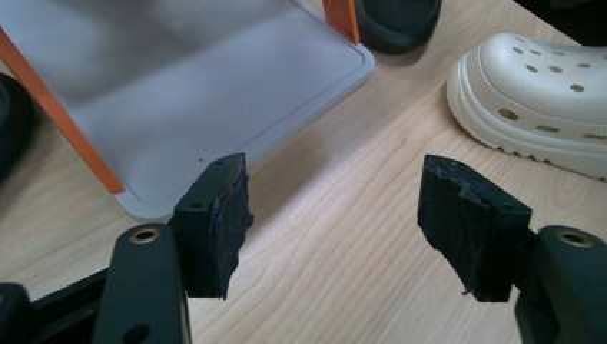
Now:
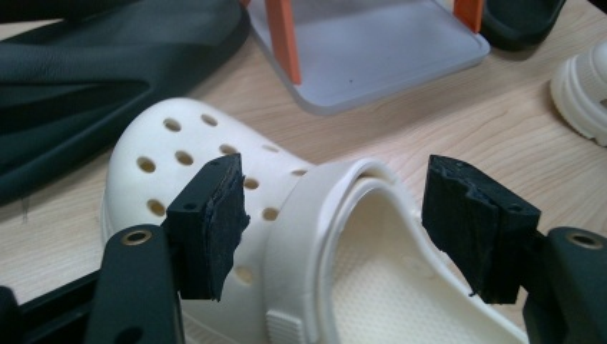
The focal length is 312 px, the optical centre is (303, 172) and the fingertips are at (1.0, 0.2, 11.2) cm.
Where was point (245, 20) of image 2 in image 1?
[25, 107]
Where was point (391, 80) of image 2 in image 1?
[258, 141]
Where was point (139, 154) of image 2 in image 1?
out of view
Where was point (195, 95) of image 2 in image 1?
out of view
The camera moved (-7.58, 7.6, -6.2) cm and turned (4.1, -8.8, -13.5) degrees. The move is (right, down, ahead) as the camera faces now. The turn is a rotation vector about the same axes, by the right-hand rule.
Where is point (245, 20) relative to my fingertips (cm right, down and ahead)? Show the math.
In image 1: (25, 107)
Lens distortion: small
Without the rotation = (25, 107) rotated by (-4.1, 8.8, 13.5) degrees = (121, 86)
Disparity in x = 121 - 245 = -124 px
Pixels from centre = 121 - 303 = -182 px
Depth = (focal length * move right - pixels from centre * move ahead) / disparity = (312 * (-7.58) - (-182) * (-6.2)) / (-124) = (-2364.96 - 1128.4) / (-124) = -3493.36 / (-124) = 28.2 cm
Right of the camera = (x - centre x) * depth / focal length = (245 - 303) * 28.2 / 312 = -5.2 cm
Down from the camera = (y - centre y) * depth / focal length = (20 - 172) * 28.2 / 312 = -13.7 cm
Offset = (right, down, depth) - fingertips = (-5.2, -13.7, 28.2) - (1.0, 0.2, 11.2) = (-6.2, -13.9, 17.0) cm
If I closed now, would that point be between the fingertips? no
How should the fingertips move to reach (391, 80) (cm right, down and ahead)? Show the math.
In image 1: (258, 141)
Lens distortion: small
Without the rotation = (258, 141) rotated by (-4.1, 8.8, 13.5) degrees = (312, 160)
Disparity in y = 160 - 80 = 80 px
Pixels from centre = 160 - 172 = -12 px
Depth = (focal length * move down - pixels from centre * move ahead) / disparity = (312 * 7.6 - (-12) * (-6.2)) / 80 = (2371.2 - 74.4) / 80 = 2296.8 / 80 = 28.7 cm
Right of the camera = (x - centre x) * depth / focal length = (391 - 303) * 28.7 / 312 = 8.1 cm
Down from the camera = (y - centre y) * depth / focal length = (80 - 172) * 28.7 / 312 = -8.5 cm
Offset = (right, down, depth) - fingertips = (8.1, -8.5, 28.7) - (1.0, 0.2, 11.2) = (7.1, -8.7, 17.5) cm
If I closed now, would that point be between the fingertips? no
